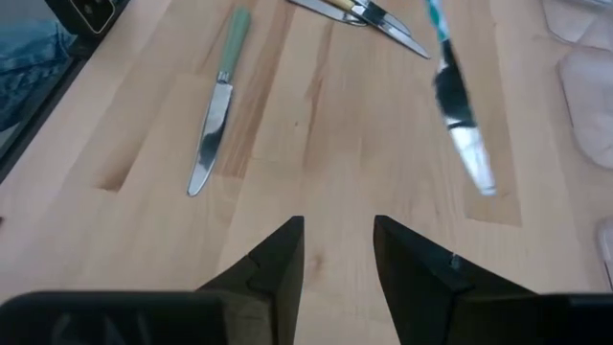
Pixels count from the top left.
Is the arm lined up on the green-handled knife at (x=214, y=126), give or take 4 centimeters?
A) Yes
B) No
B)

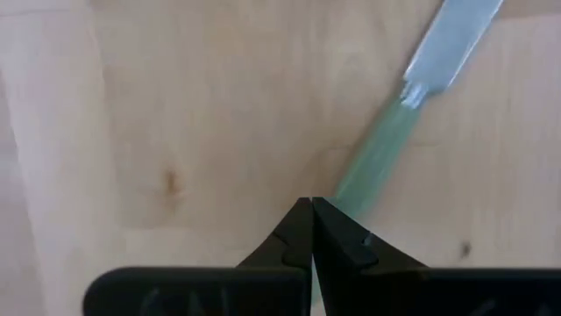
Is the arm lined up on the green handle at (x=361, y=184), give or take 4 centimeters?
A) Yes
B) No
A)

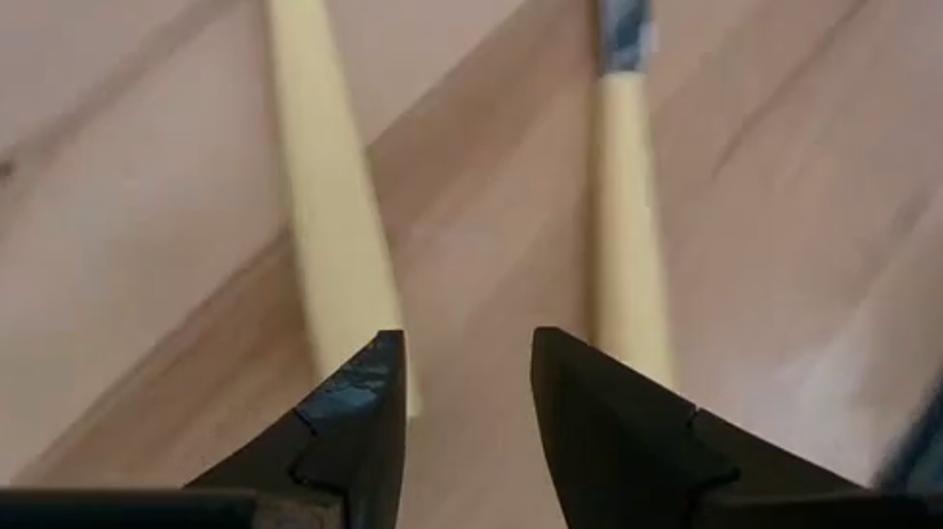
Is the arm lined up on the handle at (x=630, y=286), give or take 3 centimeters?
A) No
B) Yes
A)

